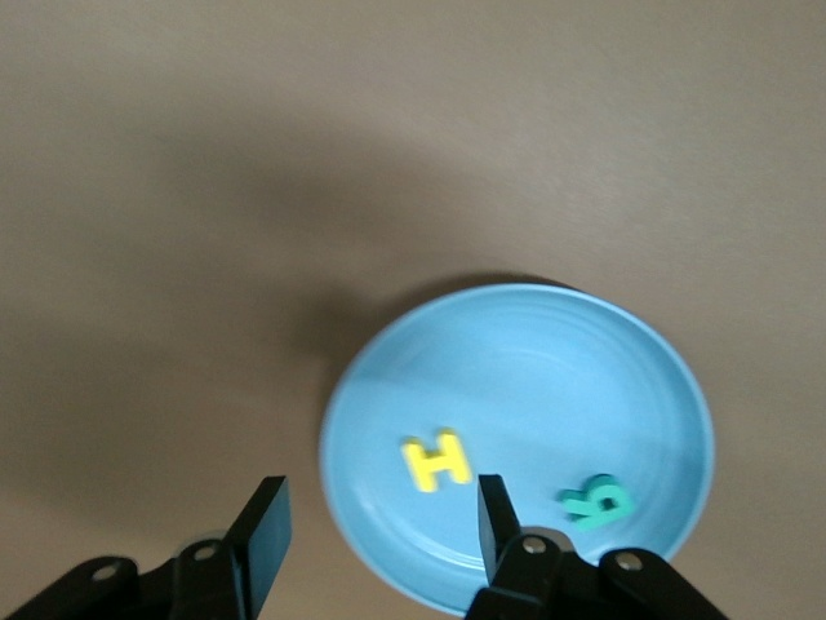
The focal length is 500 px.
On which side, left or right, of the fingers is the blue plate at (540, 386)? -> right
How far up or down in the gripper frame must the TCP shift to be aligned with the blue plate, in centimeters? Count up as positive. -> 0.8
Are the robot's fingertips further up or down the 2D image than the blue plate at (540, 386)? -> down
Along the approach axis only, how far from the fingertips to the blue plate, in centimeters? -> 10.2
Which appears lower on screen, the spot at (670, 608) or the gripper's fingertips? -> the spot at (670, 608)
